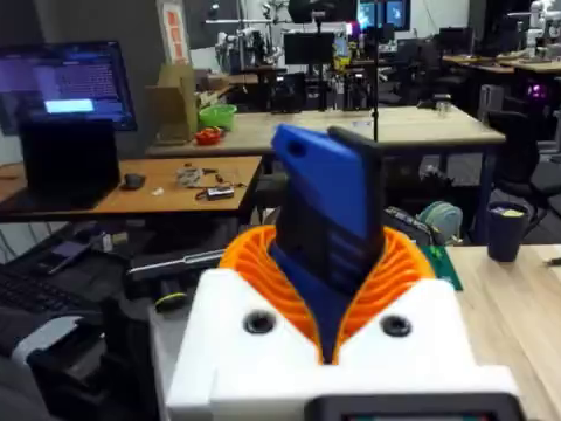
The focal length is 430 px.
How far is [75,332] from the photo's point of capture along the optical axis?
1.310 ft

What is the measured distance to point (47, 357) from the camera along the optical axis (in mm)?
373

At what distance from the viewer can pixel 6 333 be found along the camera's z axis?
0.403 metres

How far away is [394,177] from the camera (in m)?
2.167

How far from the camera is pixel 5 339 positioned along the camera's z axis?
39.6cm

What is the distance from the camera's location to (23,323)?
1.356 ft

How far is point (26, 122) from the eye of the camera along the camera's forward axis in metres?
1.586
